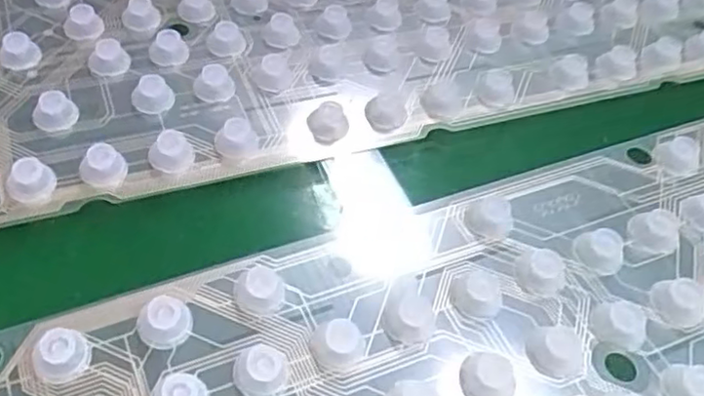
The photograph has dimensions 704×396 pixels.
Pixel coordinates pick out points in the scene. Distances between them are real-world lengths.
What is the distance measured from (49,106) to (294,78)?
0.238 ft

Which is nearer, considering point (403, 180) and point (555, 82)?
point (403, 180)

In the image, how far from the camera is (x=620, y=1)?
0.826 ft

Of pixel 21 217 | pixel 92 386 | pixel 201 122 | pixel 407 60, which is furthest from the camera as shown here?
pixel 407 60

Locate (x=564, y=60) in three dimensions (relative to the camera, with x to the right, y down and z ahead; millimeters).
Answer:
(66, -44, 225)

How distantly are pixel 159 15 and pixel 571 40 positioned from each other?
0.14m

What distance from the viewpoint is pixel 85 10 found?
202mm

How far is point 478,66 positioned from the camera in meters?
0.22

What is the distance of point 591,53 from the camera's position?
0.23m

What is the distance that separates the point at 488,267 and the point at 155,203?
8.7 cm

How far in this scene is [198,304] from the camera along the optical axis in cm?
15.1

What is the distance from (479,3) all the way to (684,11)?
7.6 cm

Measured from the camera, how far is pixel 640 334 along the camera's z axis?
0.544ft

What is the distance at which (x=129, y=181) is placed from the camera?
0.17m

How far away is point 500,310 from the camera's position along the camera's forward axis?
16.5 cm

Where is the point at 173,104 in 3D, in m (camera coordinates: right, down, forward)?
(-0.052, -0.027, 0.186)

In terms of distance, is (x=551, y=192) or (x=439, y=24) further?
(x=439, y=24)

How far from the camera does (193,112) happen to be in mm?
186

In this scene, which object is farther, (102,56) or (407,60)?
(407,60)

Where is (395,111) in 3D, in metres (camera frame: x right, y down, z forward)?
(0.012, -0.026, 0.200)

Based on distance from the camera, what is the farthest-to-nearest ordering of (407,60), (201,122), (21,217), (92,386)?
1. (407,60)
2. (201,122)
3. (21,217)
4. (92,386)

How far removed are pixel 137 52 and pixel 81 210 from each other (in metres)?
0.06
